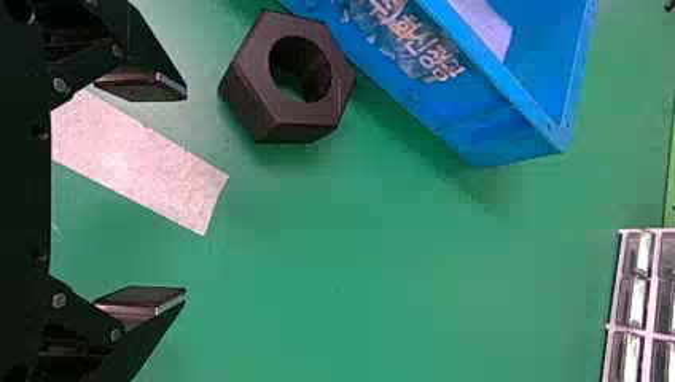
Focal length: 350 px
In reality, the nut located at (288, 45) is 84 mm wide.
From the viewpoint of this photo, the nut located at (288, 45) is 263 mm away.
